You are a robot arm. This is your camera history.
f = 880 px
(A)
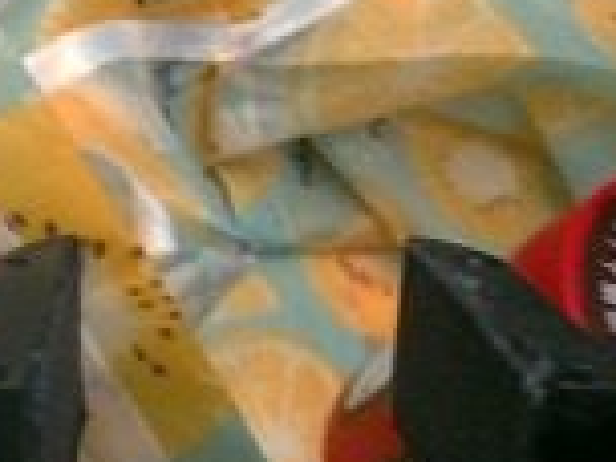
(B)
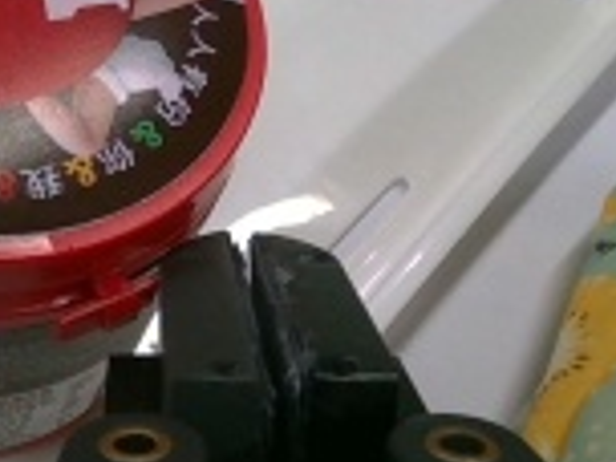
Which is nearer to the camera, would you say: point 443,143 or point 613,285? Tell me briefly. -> Point 613,285 sits closer.
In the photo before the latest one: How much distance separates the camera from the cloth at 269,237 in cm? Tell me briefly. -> About 20 cm.
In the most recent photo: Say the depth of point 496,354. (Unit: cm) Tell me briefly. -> I'd say 19 cm.
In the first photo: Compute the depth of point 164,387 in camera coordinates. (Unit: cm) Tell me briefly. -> About 12 cm.
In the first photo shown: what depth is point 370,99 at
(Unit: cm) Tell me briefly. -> Roughly 20 cm.
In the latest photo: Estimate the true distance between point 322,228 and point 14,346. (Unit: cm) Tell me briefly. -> About 10 cm, straight-line.
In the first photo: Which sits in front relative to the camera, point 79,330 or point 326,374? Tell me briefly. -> It's point 79,330.
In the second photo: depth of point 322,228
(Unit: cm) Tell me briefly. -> 18 cm, roughly.
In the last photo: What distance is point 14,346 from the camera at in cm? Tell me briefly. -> 9 cm.
